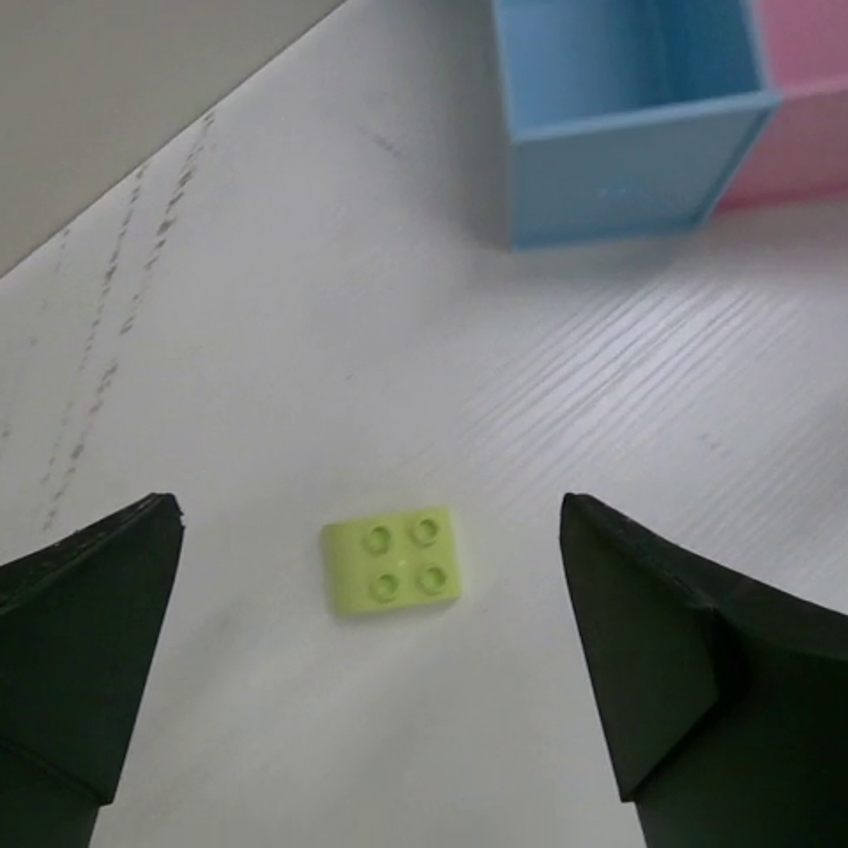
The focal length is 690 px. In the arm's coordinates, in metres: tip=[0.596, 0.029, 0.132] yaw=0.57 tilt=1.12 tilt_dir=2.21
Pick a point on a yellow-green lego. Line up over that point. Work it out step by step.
Yellow-green lego: at (393, 560)
Where the gripper would land: (416, 542)
Error right in the image ≈ -0.009 m
Error up in the image ≈ -0.006 m
Image right, in the arm's axes = (cos(yaw), sin(yaw)) = (cos(0.57), sin(0.57)) = (0.842, 0.540)
Image up, in the arm's axes = (-sin(yaw), cos(yaw)) = (-0.540, 0.842)
Move = error right · image right + error up · image up = -0.009 · (0.842, 0.540) + (-0.006) · (-0.540, 0.842) = (-0.004, -0.010) m
Goal = tip + move = (0.596, 0.029) + (-0.004, -0.010) = (0.592, 0.019) m
Length of the move = √((-0.004)² + (-0.010)²) = 0.011 m
Lined up already (within 0.02 m)? 0.011 < 0.02, so yes
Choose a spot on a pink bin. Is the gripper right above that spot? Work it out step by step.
Pink bin: at (808, 149)
Where the gripper would land: (416, 542)
Error right in the image ≈ 0.134 m
Error up in the image ≈ 0.123 m
Image right, in the arm's axes = (cos(yaw), sin(yaw)) = (cos(0.57), sin(0.57)) = (0.842, 0.540)
Image up, in the arm's axes = (-sin(yaw), cos(yaw)) = (-0.540, 0.842)
Move = error right · image right + error up · image up = 0.134 · (0.842, 0.540) + 0.123 · (-0.540, 0.842) = (0.046, 0.176) m
Goal = tip + move = (0.596, 0.029) + (0.046, 0.176) = (0.642, 0.205) m
Length of the move = √(0.046² + 0.176²) = 0.182 m
Lined up (within 0.02 m)? 0.182 ≥ 0.02, so no
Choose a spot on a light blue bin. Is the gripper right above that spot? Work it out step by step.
Light blue bin: at (631, 128)
Where the gripper would land: (416, 542)
Error right in the image ≈ 0.070 m
Error up in the image ≈ 0.112 m
Image right, in the arm's axes = (cos(yaw), sin(yaw)) = (cos(0.57), sin(0.57)) = (0.842, 0.540)
Image up, in the arm's axes = (-sin(yaw), cos(yaw)) = (-0.540, 0.842)
Move = error right · image right + error up · image up = 0.070 · (0.842, 0.540) + 0.112 · (-0.540, 0.842) = (-0.002, 0.132) m
Goal = tip + move = (0.596, 0.029) + (-0.002, 0.132) = (0.594, 0.161) m
Length of the move = √((-0.002)² + 0.132²) = 0.132 m
Lined up (within 0.02 m)? 0.132 ≥ 0.02, so no
